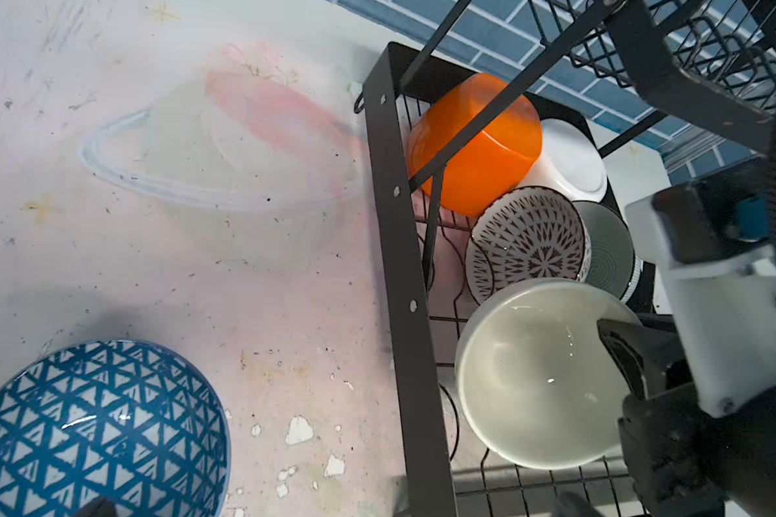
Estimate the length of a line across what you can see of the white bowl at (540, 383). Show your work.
True size ≈ 10.1 cm
Opposite edges: (526, 466), (557, 279)
Apparent size = √((557 − 526)² + (466 − 279)²) = 190 px
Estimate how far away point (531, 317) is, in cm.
25.5
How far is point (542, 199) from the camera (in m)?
0.375
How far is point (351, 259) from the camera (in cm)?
39.1
